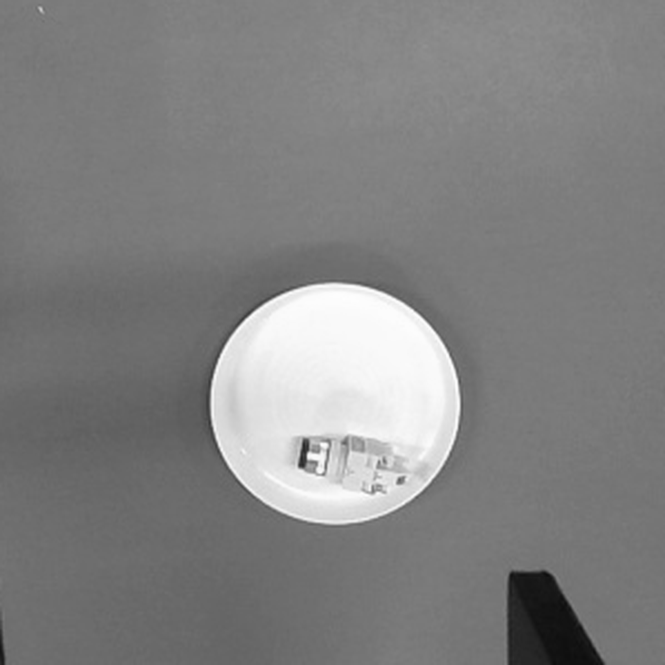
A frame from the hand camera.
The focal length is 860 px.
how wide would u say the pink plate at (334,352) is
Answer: Roughly 18.4 cm
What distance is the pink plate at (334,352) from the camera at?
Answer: Roughly 64.4 cm
